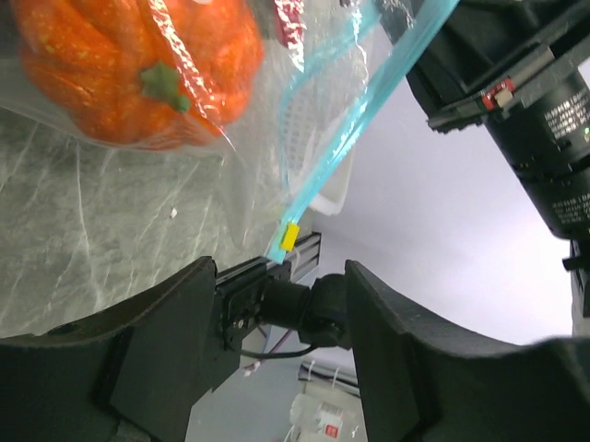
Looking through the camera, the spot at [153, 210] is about 28.4 cm away.
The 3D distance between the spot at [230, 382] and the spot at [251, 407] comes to 11.1 cm.
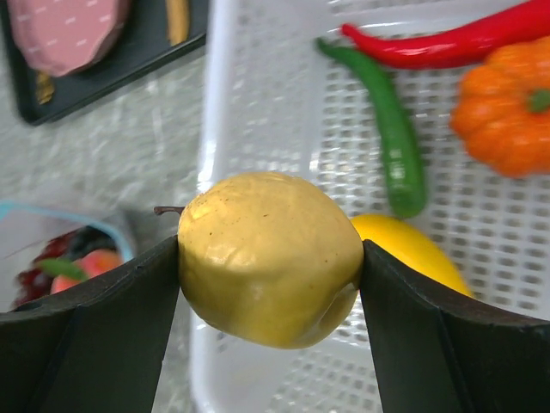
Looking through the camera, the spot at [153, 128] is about 38.0 cm away.
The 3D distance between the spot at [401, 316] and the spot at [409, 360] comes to 1.1 cm.
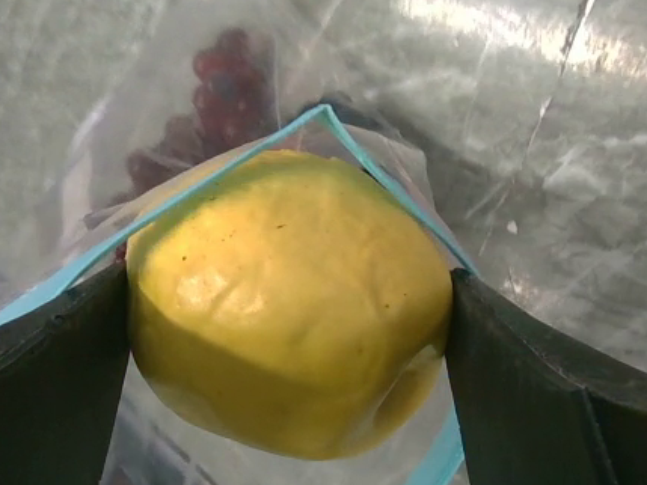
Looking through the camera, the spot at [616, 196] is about 25.2 cm away.
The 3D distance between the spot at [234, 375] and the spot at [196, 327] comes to 1.2 cm.
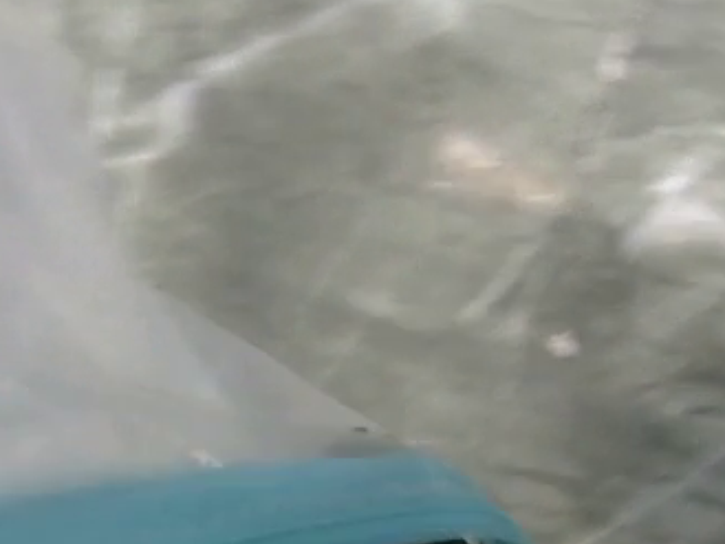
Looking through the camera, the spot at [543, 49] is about 16.4 cm away.
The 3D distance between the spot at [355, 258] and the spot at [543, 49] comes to 6.7 cm.
